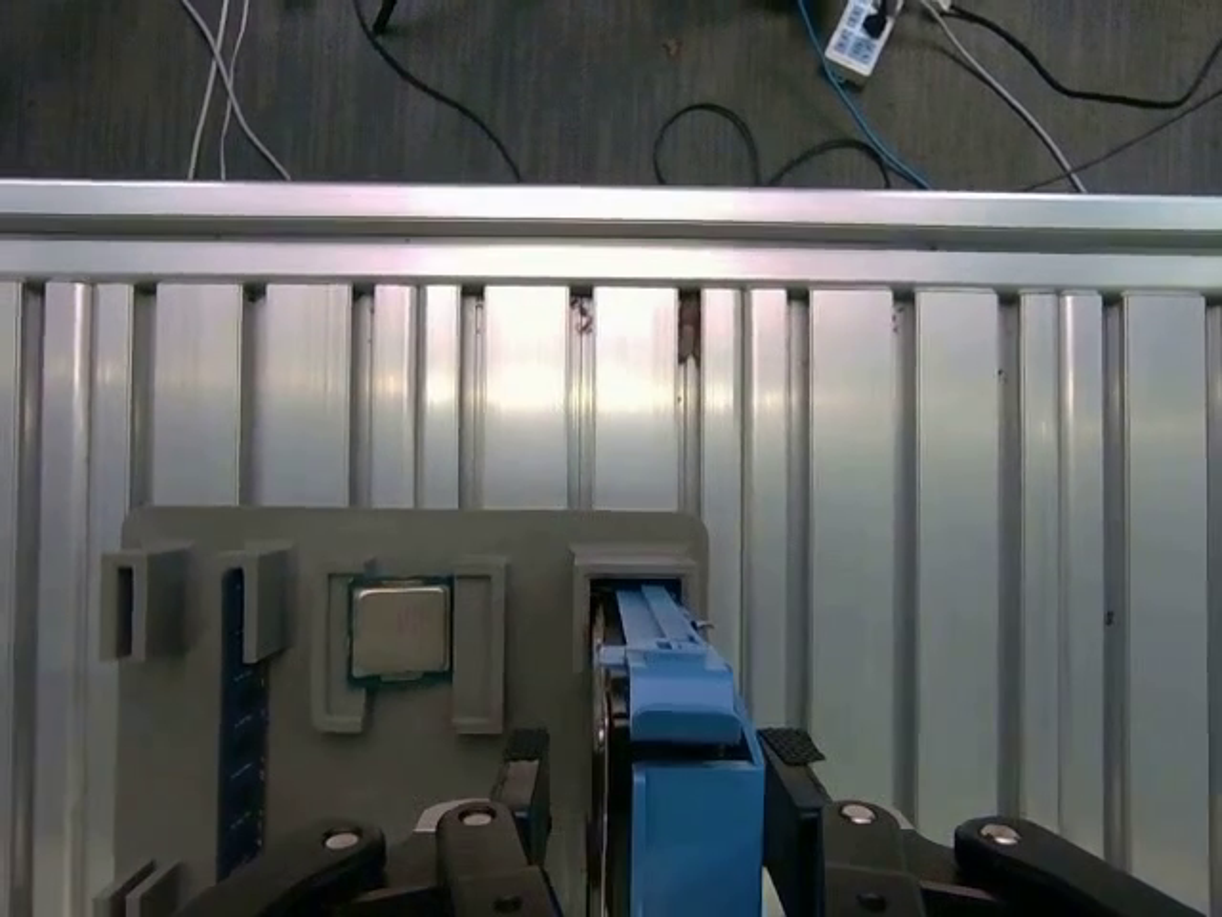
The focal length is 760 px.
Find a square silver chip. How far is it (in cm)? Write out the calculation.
Pixel: (401, 619)
Endpoints: (352, 631), (449, 631)
Apparent size = 449 − 352 = 97 px
Physical size ≈ 3.2 cm
Distance from the camera = focal length × physical size ÷ apparent size = 760 × 3.2 ÷ 97 = 25.1 cm
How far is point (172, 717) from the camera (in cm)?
26.4
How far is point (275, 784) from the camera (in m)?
0.26
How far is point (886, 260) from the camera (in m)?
0.28
